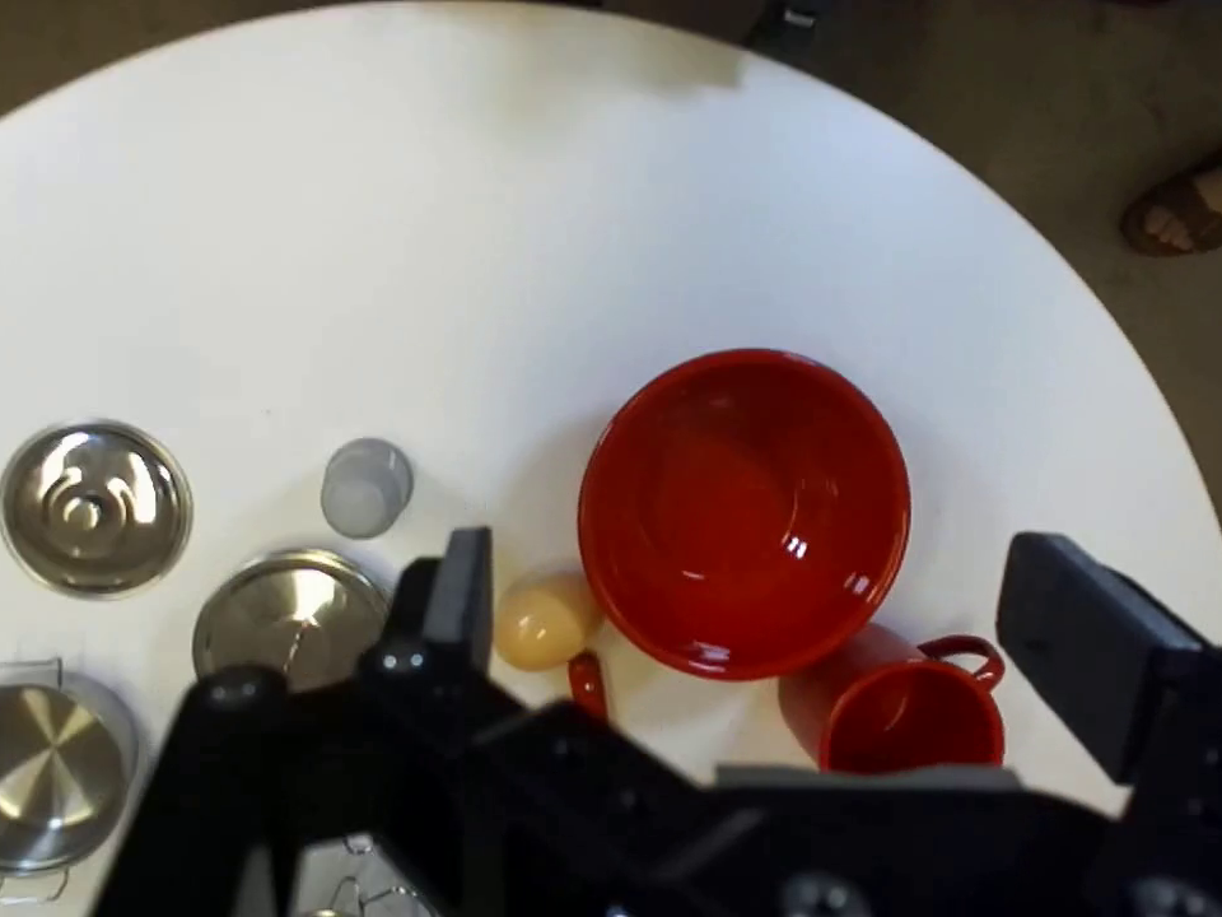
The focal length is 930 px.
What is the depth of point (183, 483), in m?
0.490
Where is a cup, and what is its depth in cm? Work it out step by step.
Pixel: (886, 708)
Endpoints: (779, 699), (992, 699)
Size in the image = 992 - 779 = 213 px
Actual size: about 11.0 cm
Distance = focal length * actual size / size in the image = 930 * 11.0 / 213 = 48.0 cm
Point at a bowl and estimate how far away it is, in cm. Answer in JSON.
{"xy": [745, 498], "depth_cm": 50.8}
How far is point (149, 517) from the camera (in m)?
0.489
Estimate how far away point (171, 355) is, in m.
0.482
